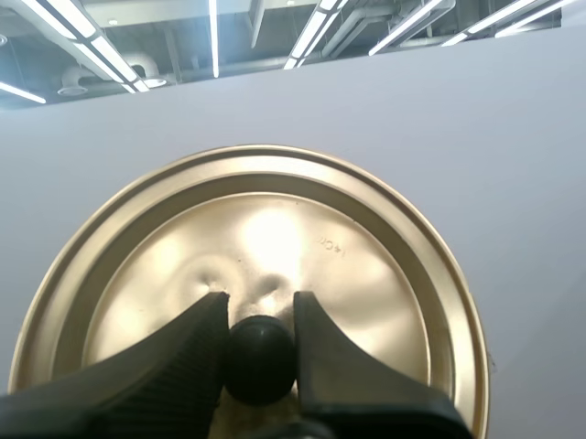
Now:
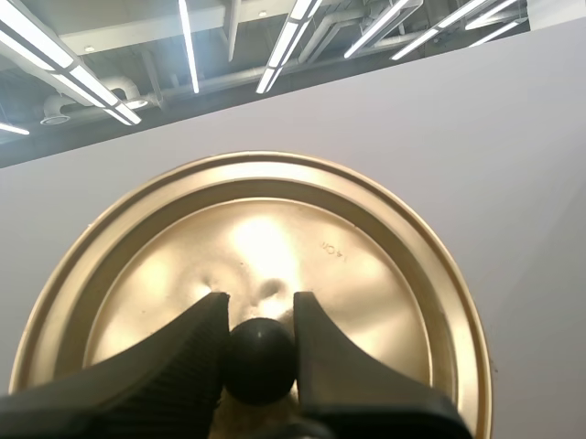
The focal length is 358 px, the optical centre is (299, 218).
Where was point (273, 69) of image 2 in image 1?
[295, 60]
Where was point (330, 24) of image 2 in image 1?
[358, 19]
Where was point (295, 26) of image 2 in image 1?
[323, 16]
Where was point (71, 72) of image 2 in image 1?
[93, 43]
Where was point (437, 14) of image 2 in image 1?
[466, 19]
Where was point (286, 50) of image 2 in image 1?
[311, 41]
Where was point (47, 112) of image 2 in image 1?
[65, 82]
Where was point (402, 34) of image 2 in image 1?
[429, 36]
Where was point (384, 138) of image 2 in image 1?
[430, 123]
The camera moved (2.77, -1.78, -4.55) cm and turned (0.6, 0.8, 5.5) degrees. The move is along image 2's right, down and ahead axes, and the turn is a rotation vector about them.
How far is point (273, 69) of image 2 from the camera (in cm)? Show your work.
In image 1: (295, 60)
Lens distortion: small
With the camera's turn undone = (295, 60) rotated by (-0.6, -0.8, -5.5) degrees = (275, 66)
Parallax in y = 66 − 69 = -3 px, too small to triangulate
Depth by eye ≈ 373.2 cm
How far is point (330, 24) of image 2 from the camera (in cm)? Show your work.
In image 1: (358, 19)
Lens distortion: small
With the camera's turn undone = (358, 19) rotated by (-0.6, -0.8, -5.5) degrees = (334, 20)
Parallax in x = 334 − 330 = 4 px, too small to triangulate
Depth by eye ≈ 354.1 cm
